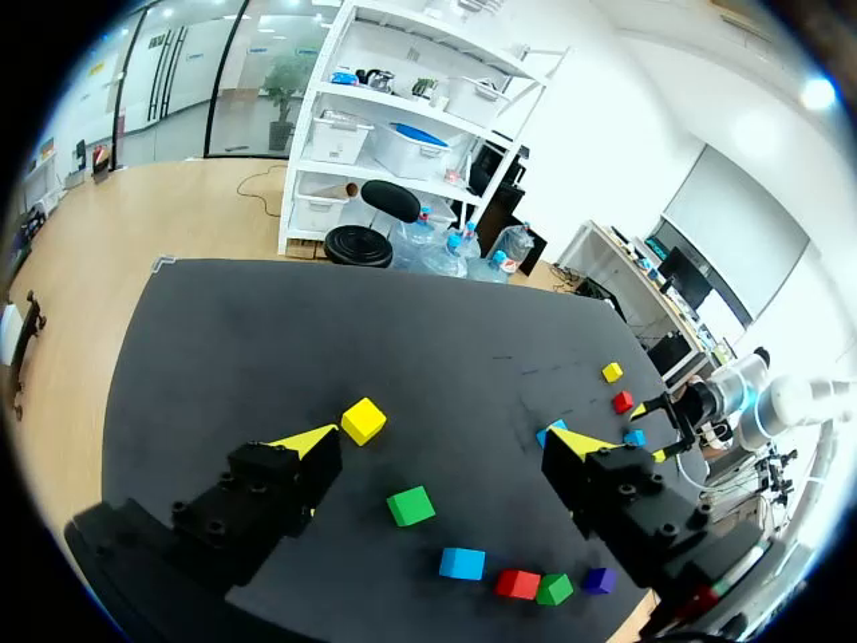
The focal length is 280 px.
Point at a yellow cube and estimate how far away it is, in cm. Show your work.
Location: (363, 419)
Opposite edges: (349, 408), (375, 434)
Apparent size = sqrt((375 - 349)^2 + (434 - 408)^2) = 37 px
Actual size ≈ 3.3 cm
Distance from the camera = focal length * actual size / apparent size = 280 * 3.3 / 37 = 25.0 cm
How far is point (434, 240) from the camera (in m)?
1.435
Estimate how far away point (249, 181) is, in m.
1.853
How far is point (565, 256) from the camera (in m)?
2.885
